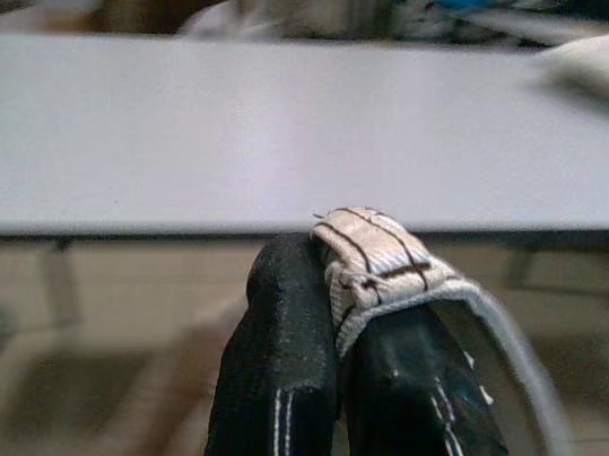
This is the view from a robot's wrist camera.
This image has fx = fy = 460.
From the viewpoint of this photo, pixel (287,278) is 7 cm away.
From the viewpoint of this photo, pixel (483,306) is 7 cm away.
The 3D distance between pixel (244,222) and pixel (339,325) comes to 24 cm.
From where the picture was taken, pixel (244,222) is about 30 cm away.
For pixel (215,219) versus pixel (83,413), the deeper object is pixel (83,413).
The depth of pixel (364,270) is 7 cm.
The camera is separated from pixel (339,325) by 7 cm.
